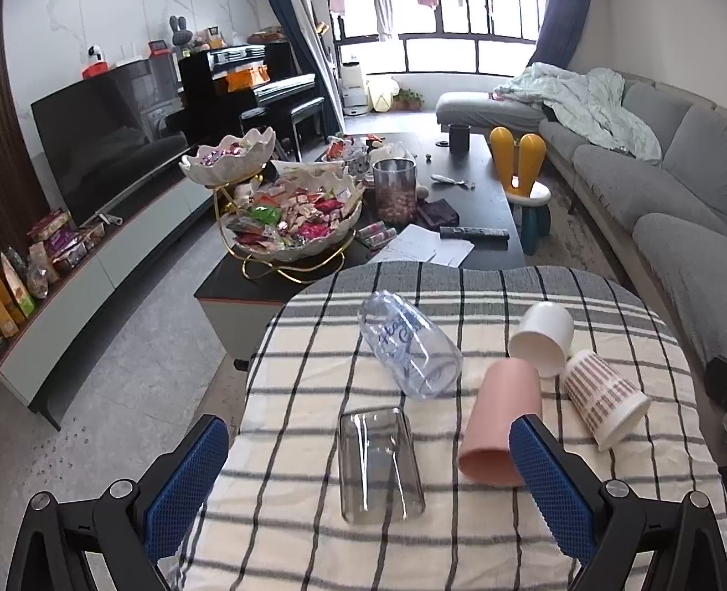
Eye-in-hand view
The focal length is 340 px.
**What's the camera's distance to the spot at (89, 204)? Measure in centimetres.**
Approximately 123.1 centimetres

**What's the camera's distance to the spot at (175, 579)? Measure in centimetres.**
Approximately 20.4 centimetres

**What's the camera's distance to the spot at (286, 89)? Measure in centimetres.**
Approximately 223.3 centimetres

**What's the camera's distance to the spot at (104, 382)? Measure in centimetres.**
Approximately 104.4 centimetres

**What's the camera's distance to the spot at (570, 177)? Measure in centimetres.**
Approximately 150.2 centimetres

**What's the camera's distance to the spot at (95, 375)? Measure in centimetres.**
Approximately 107.8 centimetres

